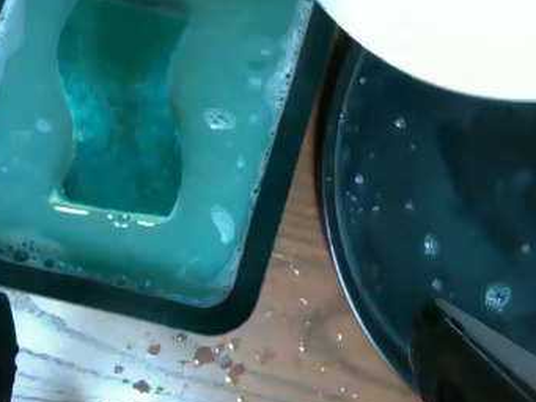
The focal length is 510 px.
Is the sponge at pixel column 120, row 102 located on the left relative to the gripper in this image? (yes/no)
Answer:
Yes
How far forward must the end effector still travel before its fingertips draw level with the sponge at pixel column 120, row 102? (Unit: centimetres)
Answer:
Approx. 20.5cm
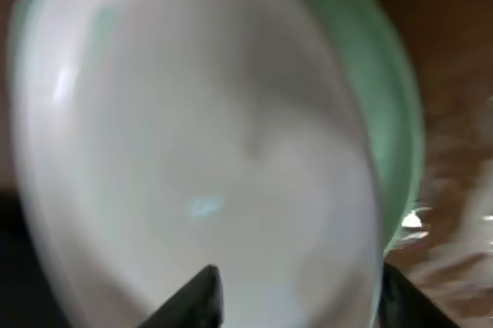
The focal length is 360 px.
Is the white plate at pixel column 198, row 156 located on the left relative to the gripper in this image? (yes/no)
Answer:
Yes
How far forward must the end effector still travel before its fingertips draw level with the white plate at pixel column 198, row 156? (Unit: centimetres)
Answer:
Approx. 10.0cm
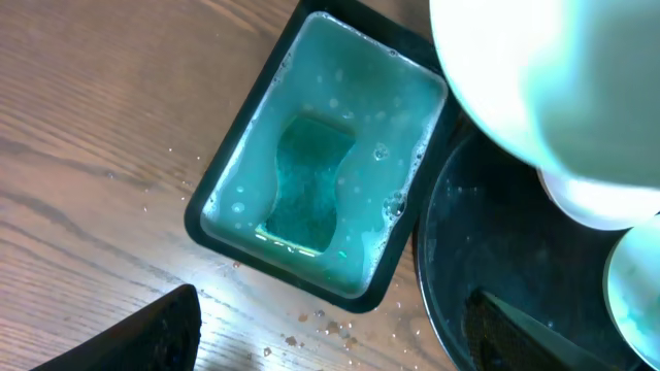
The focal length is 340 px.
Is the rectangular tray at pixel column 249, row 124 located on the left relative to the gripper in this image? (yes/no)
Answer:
Yes
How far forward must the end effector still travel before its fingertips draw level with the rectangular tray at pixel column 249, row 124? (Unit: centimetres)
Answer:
Approx. 25.0cm
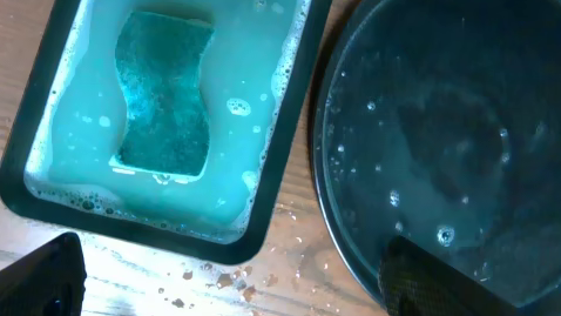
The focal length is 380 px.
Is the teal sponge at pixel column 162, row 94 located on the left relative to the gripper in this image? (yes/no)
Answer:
Yes
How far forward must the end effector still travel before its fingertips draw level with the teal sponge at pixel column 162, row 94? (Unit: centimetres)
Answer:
Approx. 20.6cm
